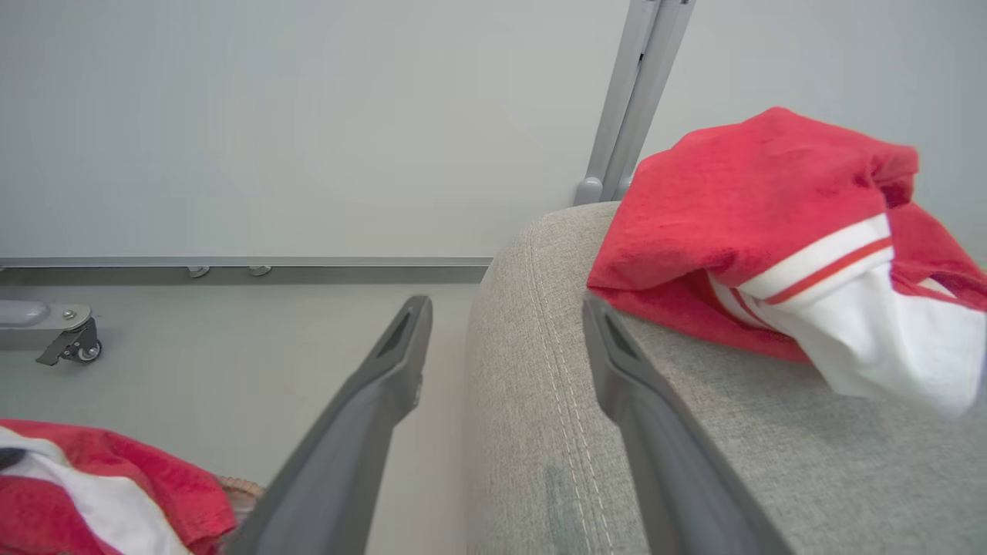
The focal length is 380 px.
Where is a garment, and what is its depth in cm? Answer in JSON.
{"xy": [776, 251], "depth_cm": 13.0}
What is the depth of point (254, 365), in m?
0.552
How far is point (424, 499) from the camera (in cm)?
43.9
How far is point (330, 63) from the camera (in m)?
0.444
